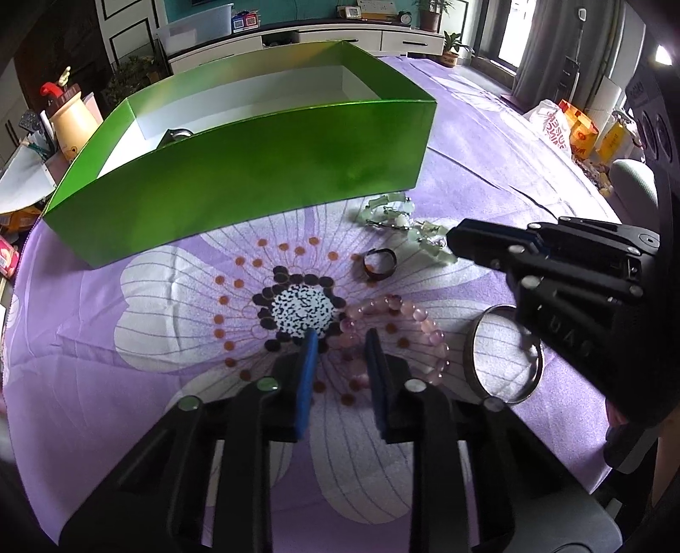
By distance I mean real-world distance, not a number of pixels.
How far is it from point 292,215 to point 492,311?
142 millimetres

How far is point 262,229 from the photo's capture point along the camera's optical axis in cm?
16.4

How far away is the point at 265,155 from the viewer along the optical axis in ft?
0.41

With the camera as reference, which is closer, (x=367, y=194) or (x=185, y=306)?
(x=185, y=306)

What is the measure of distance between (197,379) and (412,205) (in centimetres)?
16.8

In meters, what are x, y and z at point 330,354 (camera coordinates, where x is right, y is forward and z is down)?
(-0.005, 0.126, 0.042)

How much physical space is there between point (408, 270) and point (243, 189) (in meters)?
0.11

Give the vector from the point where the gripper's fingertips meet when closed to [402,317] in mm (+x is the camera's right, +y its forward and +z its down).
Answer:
(34, 5, -9)

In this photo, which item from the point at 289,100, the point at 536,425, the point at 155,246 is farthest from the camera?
the point at 289,100

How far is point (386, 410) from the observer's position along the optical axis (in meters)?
0.07

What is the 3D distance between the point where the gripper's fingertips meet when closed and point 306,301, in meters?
0.03

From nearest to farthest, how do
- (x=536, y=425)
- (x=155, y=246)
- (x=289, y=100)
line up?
(x=536, y=425) < (x=155, y=246) < (x=289, y=100)

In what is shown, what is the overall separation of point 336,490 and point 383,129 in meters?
0.19

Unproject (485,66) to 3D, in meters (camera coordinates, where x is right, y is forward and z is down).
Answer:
(1.457, 1.713, -2.032)

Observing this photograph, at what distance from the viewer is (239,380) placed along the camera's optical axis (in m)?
0.12

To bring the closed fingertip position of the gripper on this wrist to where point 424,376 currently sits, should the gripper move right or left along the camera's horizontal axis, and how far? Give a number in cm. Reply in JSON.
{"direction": "right", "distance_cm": 4.3}

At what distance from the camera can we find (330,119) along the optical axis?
118mm

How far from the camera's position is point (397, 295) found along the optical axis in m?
0.14

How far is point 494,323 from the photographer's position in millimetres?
133

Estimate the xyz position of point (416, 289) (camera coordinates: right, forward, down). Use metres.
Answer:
(0.044, 0.144, 0.011)

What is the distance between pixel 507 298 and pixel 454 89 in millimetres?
363

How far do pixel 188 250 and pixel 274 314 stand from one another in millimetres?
79

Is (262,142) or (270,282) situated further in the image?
(270,282)

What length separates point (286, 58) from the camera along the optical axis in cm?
22.0

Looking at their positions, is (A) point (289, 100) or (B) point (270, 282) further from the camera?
(A) point (289, 100)

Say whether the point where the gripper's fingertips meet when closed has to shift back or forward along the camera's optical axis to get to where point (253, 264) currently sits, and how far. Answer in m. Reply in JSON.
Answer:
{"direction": "forward", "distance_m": 0.020}

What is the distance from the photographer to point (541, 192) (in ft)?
0.64
